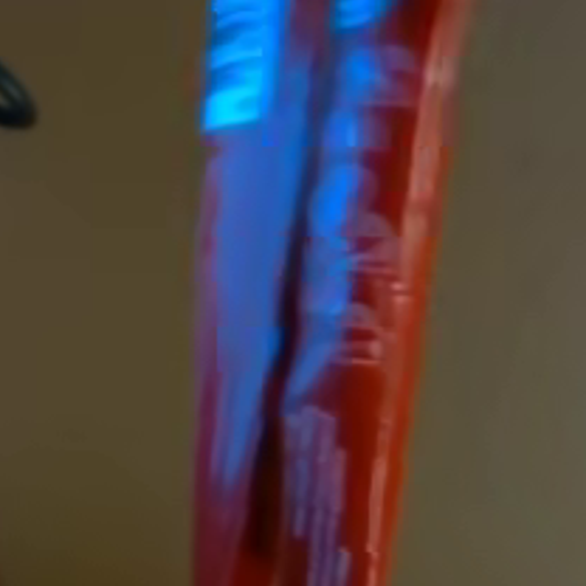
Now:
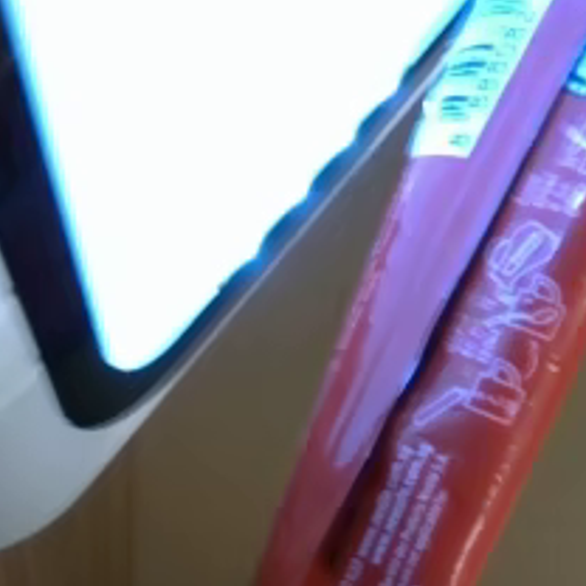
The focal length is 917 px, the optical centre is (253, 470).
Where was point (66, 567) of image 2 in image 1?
out of view
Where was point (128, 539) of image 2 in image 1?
out of view
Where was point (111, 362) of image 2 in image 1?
out of view
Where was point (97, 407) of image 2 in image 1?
out of view
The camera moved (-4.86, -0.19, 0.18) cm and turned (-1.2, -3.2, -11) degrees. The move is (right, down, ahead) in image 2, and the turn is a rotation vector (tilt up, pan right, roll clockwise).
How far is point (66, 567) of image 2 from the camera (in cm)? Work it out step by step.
In image 1: out of view, so can't triangulate
Depth by eye: about 39.6 cm
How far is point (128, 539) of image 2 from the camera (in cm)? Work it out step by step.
In image 1: out of view, so can't triangulate
Depth by eye: about 53.2 cm
